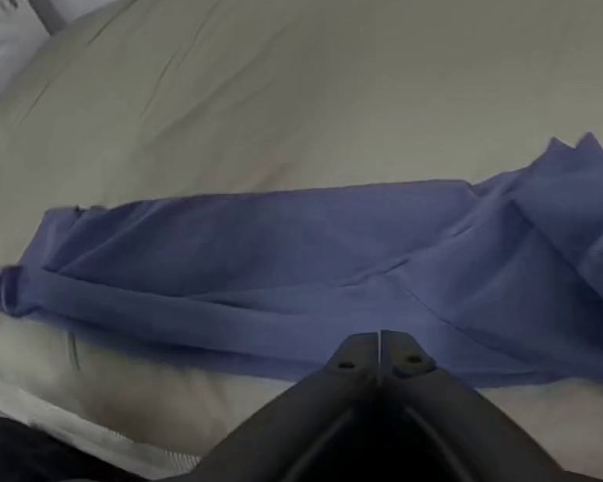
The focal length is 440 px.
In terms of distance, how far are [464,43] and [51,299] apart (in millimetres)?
500

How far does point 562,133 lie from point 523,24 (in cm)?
18.1

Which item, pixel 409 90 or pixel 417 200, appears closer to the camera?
pixel 417 200

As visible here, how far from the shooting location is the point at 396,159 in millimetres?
362

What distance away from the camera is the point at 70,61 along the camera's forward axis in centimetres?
96.9

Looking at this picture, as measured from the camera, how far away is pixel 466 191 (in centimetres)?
30.8

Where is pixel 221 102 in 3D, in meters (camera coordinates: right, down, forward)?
(-0.102, -0.167, 0.525)

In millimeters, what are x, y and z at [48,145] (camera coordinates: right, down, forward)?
(-442, -142, 683)

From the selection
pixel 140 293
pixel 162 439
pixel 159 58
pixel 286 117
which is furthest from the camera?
pixel 159 58

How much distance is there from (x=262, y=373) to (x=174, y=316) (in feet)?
0.28

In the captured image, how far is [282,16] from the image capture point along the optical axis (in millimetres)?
628

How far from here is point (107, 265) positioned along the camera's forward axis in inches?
15.73

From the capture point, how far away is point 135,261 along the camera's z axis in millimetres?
392

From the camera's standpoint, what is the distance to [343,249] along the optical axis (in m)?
0.32

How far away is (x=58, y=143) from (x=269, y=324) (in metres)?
0.57

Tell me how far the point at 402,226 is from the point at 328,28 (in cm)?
36.0

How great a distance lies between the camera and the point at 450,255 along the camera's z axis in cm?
27.1

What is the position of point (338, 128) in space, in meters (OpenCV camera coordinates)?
(0.035, -0.107, 0.413)

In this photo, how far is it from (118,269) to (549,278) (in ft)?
1.15

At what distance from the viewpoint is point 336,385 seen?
0.09 metres

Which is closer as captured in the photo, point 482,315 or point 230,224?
point 482,315

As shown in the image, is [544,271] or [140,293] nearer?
[544,271]

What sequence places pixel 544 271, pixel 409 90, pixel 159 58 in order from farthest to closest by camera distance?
pixel 159 58 > pixel 409 90 > pixel 544 271
